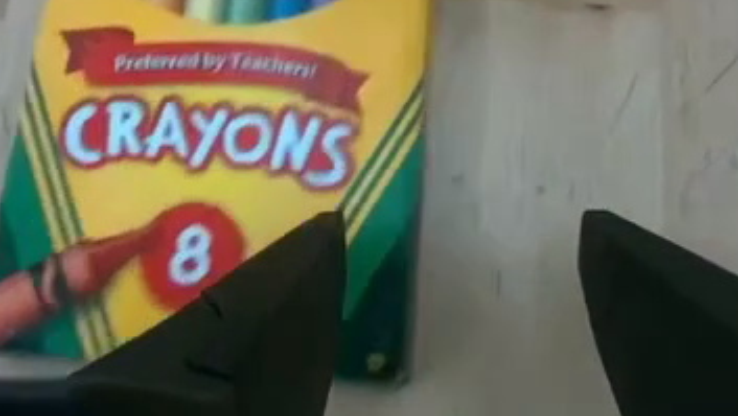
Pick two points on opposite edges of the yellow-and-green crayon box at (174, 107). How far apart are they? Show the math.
True size ≈ 7.2 cm
Endpoints: (26, 97), (422, 126)
Size in pixels = sqrt((422 - 26)^2 + (126 - 97)^2) = 397 px
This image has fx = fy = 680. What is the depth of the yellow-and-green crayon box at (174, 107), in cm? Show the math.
Depth = focal length * true size / size in pixels = 680 * 7.2 / 397 = 12.3 cm
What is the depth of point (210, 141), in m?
0.12
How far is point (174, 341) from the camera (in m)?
0.06
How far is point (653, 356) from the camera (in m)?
0.08
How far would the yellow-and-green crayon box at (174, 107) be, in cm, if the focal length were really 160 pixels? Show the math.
Depth = focal length * true size / size in pixels = 160 * 7.2 / 397 = 2.9 cm
